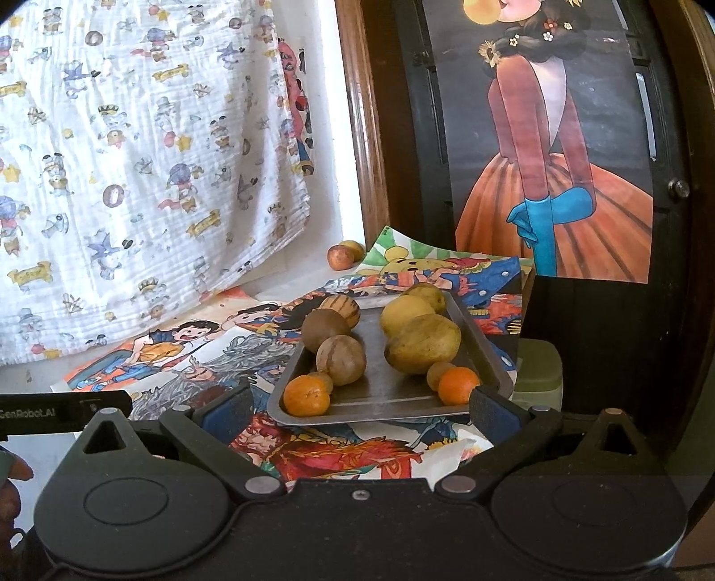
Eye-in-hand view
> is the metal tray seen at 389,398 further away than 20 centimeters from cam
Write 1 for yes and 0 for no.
1
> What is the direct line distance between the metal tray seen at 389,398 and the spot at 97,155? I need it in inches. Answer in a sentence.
Measured point to point, the metal tray seen at 389,398 and the spot at 97,155 are 20.0 inches apart.
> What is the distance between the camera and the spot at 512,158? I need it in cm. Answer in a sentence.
The spot at 512,158 is at a depth of 77.8 centimeters.
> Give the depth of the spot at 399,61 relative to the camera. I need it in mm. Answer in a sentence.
In this image, the depth of the spot at 399,61 is roughly 808 millimeters.
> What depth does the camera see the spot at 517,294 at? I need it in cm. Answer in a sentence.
Looking through the camera, the spot at 517,294 is about 43.7 centimeters away.
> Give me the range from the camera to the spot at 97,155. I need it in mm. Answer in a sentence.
In camera coordinates, the spot at 97,155 has a depth of 334 millimeters.
